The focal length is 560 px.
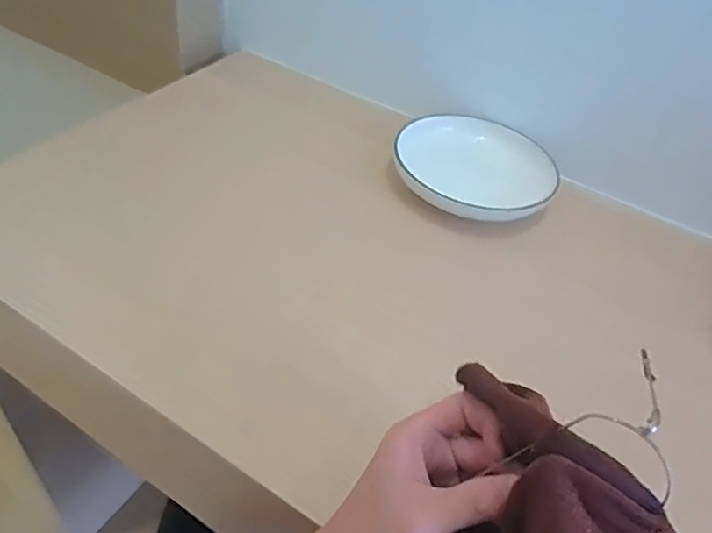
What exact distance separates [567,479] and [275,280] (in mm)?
464

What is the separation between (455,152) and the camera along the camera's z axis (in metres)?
0.599

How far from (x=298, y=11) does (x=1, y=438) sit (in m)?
1.457

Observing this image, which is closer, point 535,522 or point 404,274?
point 535,522

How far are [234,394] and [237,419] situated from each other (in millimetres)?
31

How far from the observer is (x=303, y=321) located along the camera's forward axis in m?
0.674

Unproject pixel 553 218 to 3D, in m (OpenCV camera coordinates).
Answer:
(0.217, -0.053, 0.634)

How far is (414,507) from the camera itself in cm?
28.4

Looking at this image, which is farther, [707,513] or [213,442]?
[213,442]

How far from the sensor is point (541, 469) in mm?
252

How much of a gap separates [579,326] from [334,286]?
0.278 metres

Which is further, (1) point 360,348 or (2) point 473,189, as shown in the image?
(1) point 360,348

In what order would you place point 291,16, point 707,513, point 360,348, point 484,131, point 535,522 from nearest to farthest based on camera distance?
point 535,522, point 707,513, point 484,131, point 360,348, point 291,16

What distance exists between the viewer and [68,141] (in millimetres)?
584

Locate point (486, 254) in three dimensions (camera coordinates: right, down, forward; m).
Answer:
(0.154, -0.014, 0.675)

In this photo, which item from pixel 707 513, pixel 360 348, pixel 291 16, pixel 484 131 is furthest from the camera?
pixel 291 16

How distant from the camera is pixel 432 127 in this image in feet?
2.027

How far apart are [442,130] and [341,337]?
0.267 metres

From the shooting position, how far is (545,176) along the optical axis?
1.928 ft

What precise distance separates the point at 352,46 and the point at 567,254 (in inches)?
17.81

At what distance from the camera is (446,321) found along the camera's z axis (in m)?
0.689

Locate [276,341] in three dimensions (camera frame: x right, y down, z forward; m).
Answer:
(-0.096, 0.090, 0.668)

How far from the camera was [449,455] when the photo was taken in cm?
30.5
